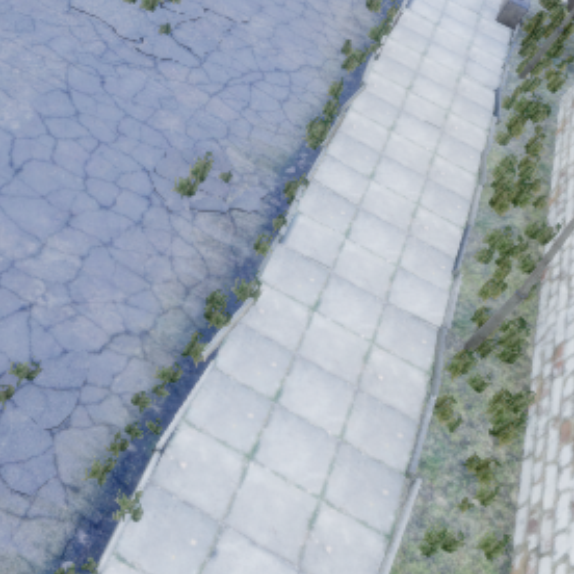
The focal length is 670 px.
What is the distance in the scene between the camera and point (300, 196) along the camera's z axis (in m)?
12.3

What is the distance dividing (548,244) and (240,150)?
6.30 metres

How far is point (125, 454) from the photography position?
7.56 metres

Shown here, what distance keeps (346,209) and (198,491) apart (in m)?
6.55

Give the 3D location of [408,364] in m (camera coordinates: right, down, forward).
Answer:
(1.73, 1.24, 10.67)

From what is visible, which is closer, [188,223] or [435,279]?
[188,223]

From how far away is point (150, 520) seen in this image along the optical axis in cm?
717

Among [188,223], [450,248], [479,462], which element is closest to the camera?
[479,462]

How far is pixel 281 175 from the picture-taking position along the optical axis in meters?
12.5

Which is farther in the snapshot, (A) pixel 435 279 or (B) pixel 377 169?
(B) pixel 377 169

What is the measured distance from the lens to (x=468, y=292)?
12.5 meters

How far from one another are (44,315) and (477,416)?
651 cm

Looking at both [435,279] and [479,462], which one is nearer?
[479,462]

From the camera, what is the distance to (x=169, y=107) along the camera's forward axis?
41.0 ft

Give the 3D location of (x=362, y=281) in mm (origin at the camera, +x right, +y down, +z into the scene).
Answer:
(1123, -22, 11512)

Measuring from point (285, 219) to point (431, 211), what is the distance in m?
3.60

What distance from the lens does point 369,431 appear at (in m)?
9.46

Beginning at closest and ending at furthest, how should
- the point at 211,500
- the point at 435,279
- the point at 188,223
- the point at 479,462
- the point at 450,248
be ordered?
1. the point at 211,500
2. the point at 479,462
3. the point at 188,223
4. the point at 435,279
5. the point at 450,248

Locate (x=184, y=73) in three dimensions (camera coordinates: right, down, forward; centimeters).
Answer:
(-212, -410, 1341)

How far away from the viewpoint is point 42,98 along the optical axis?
11171mm

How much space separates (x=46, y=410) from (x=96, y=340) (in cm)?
132

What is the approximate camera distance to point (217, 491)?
7787 mm

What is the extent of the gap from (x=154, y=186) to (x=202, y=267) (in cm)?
172
